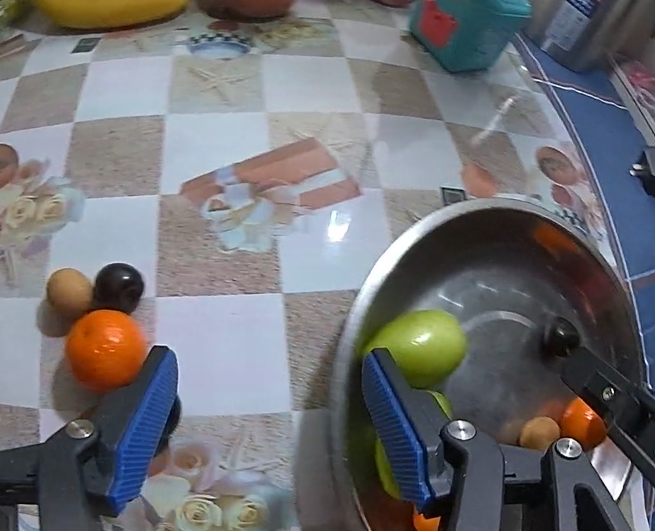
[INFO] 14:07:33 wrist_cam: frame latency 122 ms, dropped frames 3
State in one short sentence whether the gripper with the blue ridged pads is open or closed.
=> The gripper is open.
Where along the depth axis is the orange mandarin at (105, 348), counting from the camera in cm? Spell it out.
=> Fourteen centimetres.
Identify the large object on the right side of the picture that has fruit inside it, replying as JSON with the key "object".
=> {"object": "metal bowl"}
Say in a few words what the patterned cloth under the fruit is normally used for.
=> Covering and protecting a table
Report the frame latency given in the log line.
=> 122 ms
